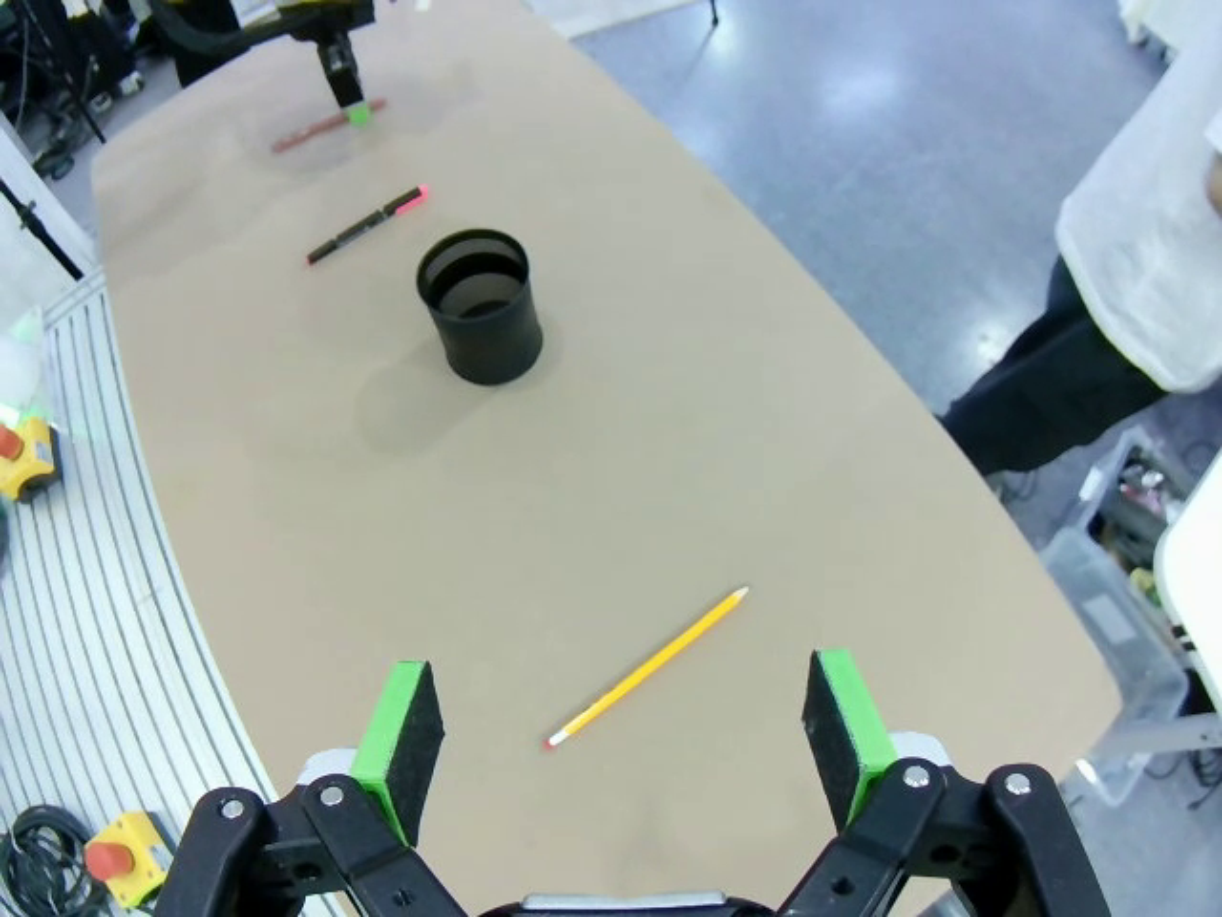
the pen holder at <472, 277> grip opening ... 2.7 inches
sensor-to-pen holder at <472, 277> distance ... 20.7 inches
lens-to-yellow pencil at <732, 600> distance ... 19.1 inches
